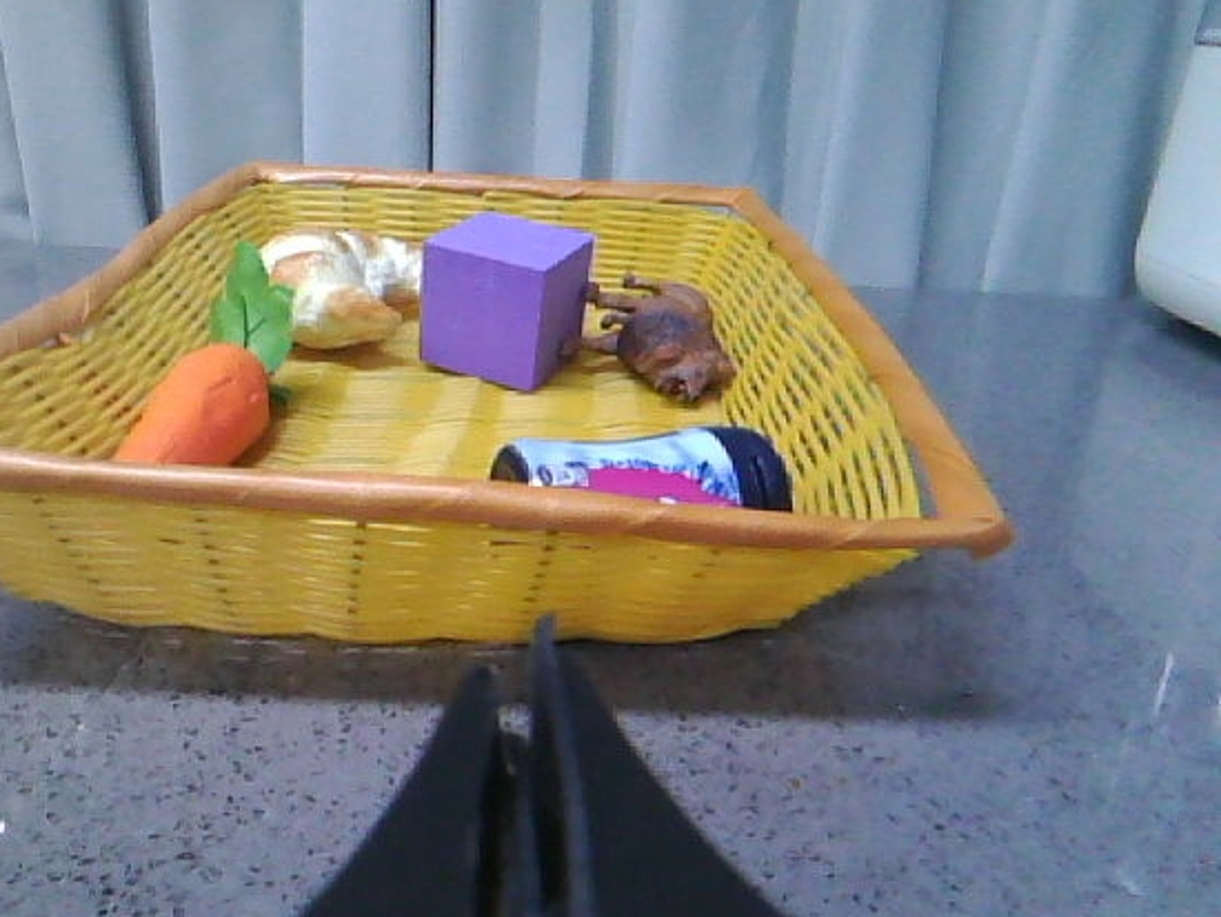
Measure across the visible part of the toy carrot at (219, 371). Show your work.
Physical span: about 3.4 cm
Opposite edges: (188, 353), (269, 400)
Span in the image = sqrt((269 - 188)^2 + (400 - 353)^2) = 94 px
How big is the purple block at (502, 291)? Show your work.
Physical span: about 8.1 cm
Opposite edges: (490, 380), (513, 215)
Span in the image = sqrt((513 - 490)^2 + (380 - 215)^2) = 167 px
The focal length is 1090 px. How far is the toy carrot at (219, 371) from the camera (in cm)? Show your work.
Distance from the camera = focal length * physical span / span in the image = 1090 * 3.4 / 94 = 39.4 cm
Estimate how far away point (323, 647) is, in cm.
30.6
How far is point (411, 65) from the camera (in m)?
0.716
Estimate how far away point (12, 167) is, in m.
0.762
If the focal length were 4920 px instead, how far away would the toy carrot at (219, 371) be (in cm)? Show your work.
Distance from the camera = focal length * physical span / span in the image = 4920 * 3.4 / 94 = 178.0 cm
